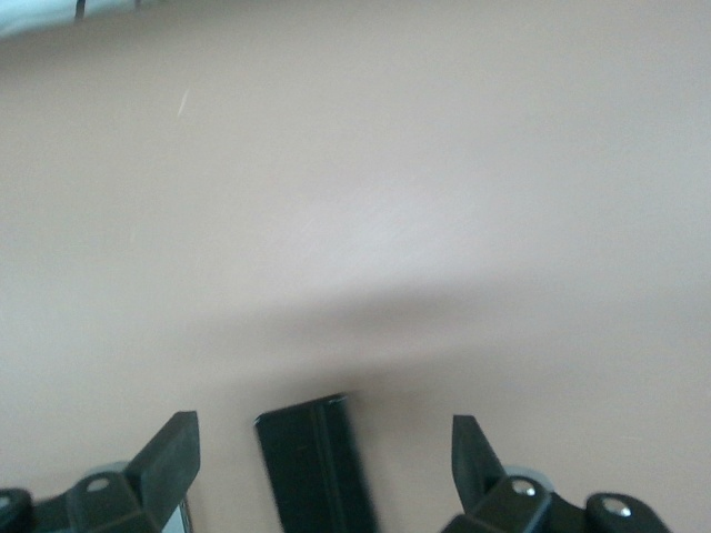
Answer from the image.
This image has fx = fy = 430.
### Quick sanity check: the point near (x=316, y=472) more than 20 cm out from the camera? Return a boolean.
true

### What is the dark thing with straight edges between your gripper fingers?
I can't tell exactly what it is, but it's a black, rectangular object with a lengthwise line down it.

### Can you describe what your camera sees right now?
I see a plain, pale beige surface filling most of the view, with a soft glare near the middle. Along the bottom edge are my two black gripper fingers, with a dark, flat-sided object between them. A bit of something pale blue shows in the top left corner.

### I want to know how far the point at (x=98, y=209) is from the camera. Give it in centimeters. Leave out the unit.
34.2

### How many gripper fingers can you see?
Two gripper fingers.

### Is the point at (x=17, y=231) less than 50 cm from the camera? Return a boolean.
true

